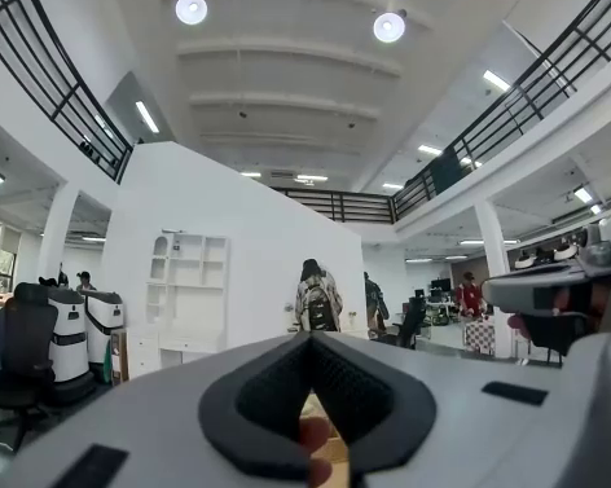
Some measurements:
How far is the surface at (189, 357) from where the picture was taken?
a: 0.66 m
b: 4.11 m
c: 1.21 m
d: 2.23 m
d: 2.23 m
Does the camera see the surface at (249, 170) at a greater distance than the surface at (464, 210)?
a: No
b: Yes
b: Yes
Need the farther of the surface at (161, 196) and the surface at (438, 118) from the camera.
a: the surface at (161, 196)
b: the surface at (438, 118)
b: the surface at (438, 118)
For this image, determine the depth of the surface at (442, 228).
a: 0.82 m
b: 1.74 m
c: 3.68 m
c: 3.68 m
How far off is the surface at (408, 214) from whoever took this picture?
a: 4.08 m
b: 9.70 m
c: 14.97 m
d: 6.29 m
a: 4.08 m
